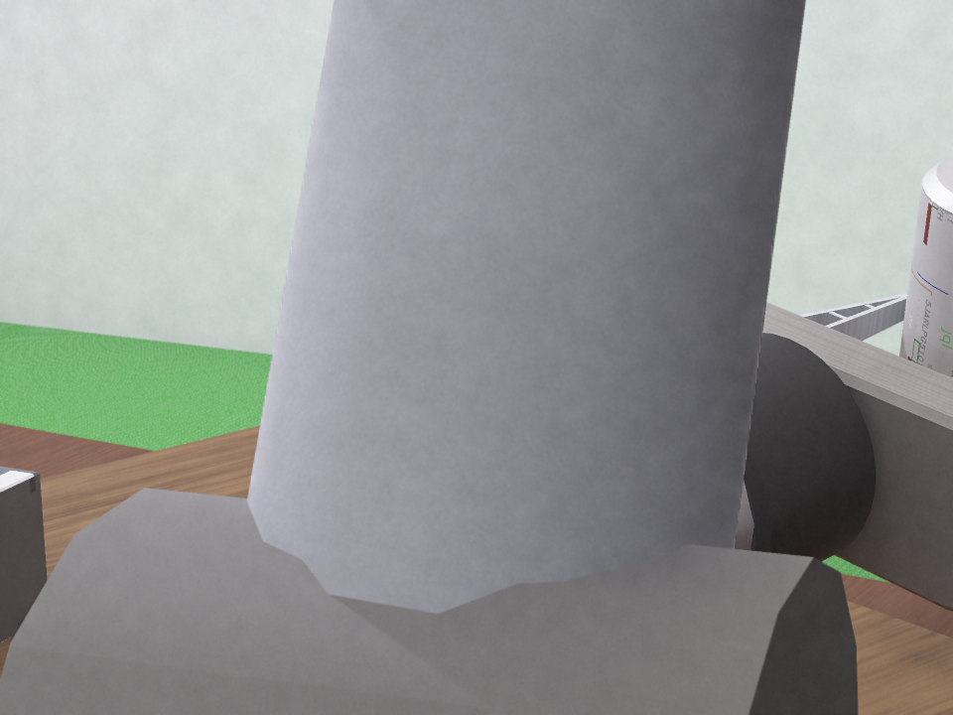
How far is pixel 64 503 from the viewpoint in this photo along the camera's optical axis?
40.06 inches

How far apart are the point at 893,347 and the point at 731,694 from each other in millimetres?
3461

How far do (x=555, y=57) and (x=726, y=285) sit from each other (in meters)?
0.036

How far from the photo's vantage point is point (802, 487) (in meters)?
0.673

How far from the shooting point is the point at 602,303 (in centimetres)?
29.3

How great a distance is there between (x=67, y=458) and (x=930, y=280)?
45.4 cm

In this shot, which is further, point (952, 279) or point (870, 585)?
point (870, 585)

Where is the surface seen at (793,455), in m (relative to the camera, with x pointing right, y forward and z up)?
(0.089, 0.672, -0.027)

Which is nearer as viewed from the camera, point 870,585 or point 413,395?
point 413,395

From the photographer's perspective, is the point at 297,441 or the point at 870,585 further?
the point at 870,585

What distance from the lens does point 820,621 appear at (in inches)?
11.76

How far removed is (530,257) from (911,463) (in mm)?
416

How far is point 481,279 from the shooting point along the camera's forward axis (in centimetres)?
29.2

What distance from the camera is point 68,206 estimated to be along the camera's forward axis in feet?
14.161

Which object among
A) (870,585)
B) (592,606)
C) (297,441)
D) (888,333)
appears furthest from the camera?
(888,333)

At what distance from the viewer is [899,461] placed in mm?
692

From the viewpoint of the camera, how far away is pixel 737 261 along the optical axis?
1.008 feet

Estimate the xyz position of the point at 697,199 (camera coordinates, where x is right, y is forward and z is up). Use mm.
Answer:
(28, 302, 20)

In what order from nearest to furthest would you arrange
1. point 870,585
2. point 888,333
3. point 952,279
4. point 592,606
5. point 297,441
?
point 592,606 < point 297,441 < point 952,279 < point 870,585 < point 888,333

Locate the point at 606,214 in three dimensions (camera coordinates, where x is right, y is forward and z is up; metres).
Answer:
(0.016, 0.295, 0.018)

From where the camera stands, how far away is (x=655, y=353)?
296 mm

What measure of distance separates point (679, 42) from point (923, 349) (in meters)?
0.501

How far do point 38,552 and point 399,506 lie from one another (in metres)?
0.613
